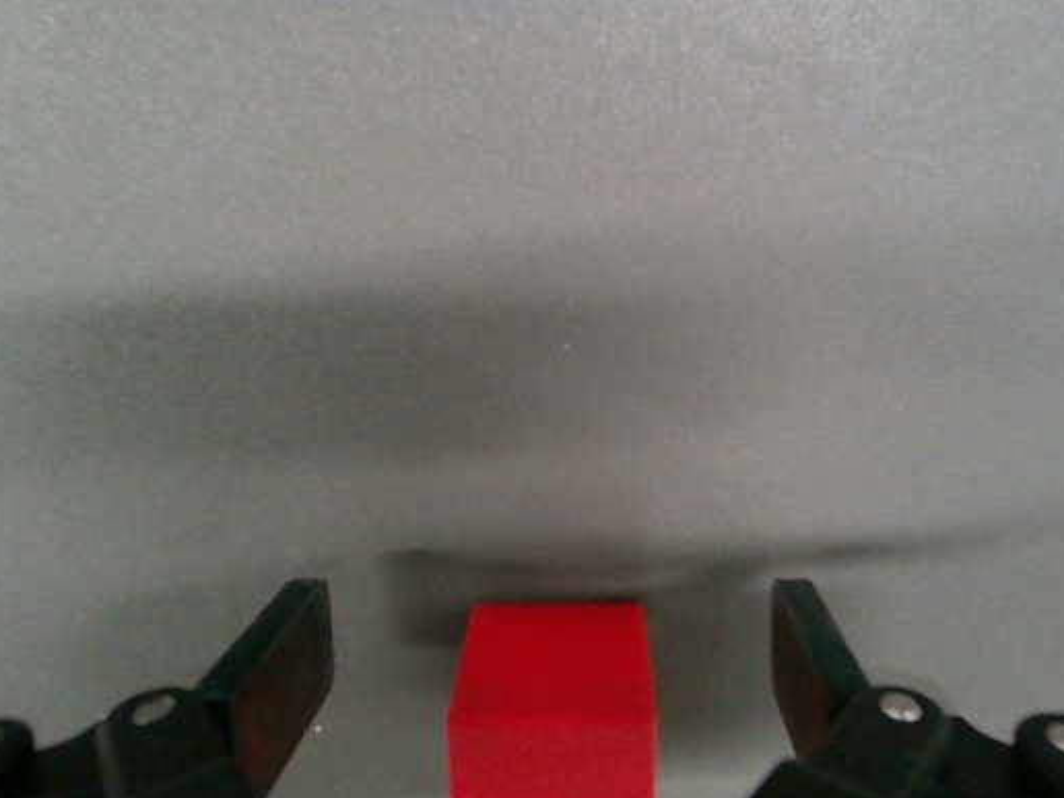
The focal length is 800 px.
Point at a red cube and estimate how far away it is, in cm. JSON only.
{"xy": [557, 706], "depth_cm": 12.9}
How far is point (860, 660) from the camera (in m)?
0.17
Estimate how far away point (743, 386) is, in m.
0.16
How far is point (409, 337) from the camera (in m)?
0.15
